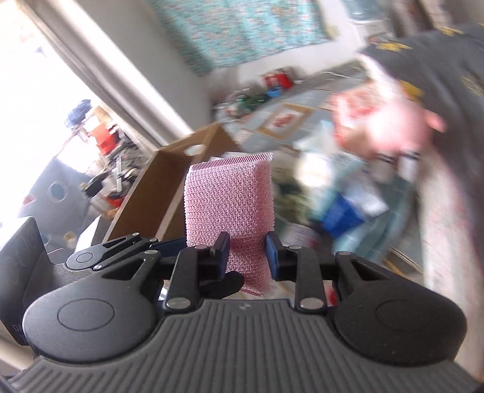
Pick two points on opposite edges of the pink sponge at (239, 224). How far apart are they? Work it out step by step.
Physical span ≈ 6.1 cm
Edge pixels: (186, 227), (273, 223)
Span in the image = sqrt((273 - 186)^2 + (227 - 223)^2) = 87 px
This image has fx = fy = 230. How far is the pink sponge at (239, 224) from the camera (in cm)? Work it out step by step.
Depth = focal length * physical span / span in the image = 230 * 6.1 / 87 = 16.1 cm
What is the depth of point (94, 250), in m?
0.19
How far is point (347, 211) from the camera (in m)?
0.27
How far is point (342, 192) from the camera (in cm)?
27.1
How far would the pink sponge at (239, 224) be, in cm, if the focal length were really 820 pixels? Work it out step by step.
Depth = focal length * physical span / span in the image = 820 * 6.1 / 87 = 57.5 cm
